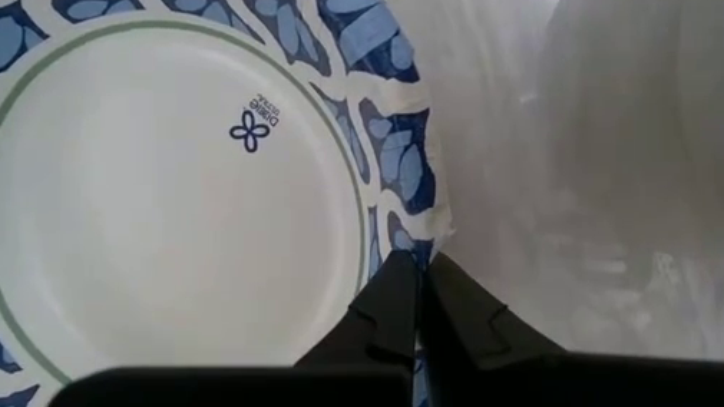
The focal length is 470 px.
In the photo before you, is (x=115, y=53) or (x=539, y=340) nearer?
(x=539, y=340)

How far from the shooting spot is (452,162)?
0.158 meters

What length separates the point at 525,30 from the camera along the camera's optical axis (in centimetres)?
15.2

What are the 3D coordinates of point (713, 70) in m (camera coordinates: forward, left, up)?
(0.141, -0.107, 0.040)

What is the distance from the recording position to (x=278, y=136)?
141 millimetres

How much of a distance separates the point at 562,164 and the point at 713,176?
44mm

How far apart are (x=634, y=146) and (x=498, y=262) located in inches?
2.22

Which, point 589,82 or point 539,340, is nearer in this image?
point 539,340

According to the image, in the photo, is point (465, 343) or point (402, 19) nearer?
point (465, 343)

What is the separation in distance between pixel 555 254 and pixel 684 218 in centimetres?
4.0

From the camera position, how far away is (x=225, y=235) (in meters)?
0.146

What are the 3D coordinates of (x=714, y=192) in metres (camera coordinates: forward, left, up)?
(0.144, -0.109, 0.003)

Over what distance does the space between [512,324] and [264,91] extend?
0.100 metres

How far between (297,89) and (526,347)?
0.100 meters

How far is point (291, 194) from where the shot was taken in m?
0.143

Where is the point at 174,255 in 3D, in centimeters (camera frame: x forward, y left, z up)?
(14.6, 5.9, -1.6)

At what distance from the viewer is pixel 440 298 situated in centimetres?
7.9

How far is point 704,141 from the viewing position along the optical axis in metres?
0.143

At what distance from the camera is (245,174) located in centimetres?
14.3

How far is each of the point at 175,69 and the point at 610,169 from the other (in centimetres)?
13.8

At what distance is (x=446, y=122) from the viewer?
15.8cm
